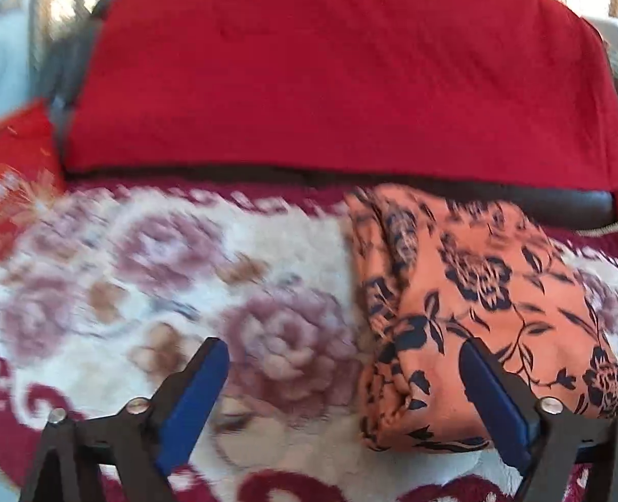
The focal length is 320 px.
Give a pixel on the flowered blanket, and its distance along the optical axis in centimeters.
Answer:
(164, 292), 30.3 centimeters

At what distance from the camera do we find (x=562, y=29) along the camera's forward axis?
361 mm

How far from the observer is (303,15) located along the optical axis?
44.6 centimetres

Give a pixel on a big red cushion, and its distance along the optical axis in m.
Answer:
(343, 72), 0.459 m

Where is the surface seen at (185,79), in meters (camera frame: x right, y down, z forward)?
(-0.231, -0.307, 0.475)

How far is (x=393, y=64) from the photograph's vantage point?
0.448 meters

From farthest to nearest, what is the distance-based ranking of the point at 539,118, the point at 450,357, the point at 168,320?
1. the point at 539,118
2. the point at 168,320
3. the point at 450,357

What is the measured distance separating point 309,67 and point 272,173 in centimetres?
19.3

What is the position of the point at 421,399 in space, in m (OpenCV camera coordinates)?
(0.053, 0.073, 0.133)

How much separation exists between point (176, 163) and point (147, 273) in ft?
0.842

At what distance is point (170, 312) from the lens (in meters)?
0.287

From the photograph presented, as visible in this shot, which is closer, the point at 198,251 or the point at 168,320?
the point at 168,320

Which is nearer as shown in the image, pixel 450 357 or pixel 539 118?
pixel 450 357

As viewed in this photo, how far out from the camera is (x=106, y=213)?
406mm

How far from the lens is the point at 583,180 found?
428mm

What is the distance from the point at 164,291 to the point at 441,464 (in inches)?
11.69

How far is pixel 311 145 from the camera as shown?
48.0 centimetres

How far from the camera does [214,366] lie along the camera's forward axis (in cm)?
10.1

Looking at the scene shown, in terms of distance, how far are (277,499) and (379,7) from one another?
0.674 m
